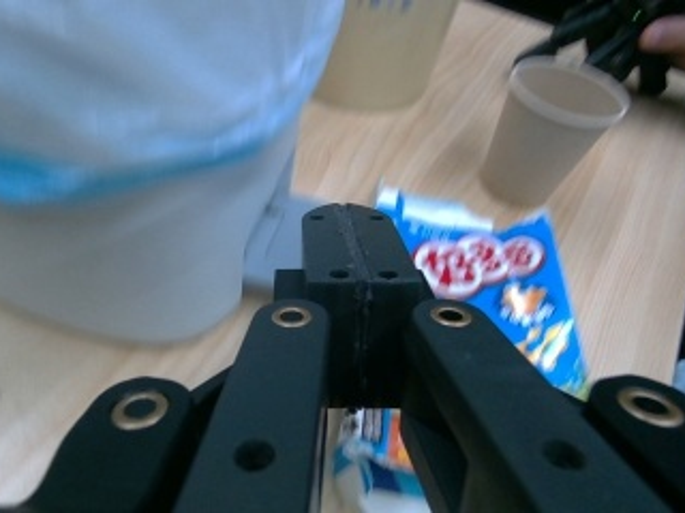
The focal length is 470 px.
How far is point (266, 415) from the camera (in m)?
0.06
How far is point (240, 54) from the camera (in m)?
0.14
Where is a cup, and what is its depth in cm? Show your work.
Position in the image: (566, 101)
Edge pixels: (532, 205), (577, 65)
Size in pixels = √((577 - 532)² + (205 - 65)²) = 147 px
True size ≈ 10.1 cm
Depth = focal length × true size / size in pixels = 470 × 10.1 / 147 = 32.3 cm
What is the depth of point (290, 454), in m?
0.05
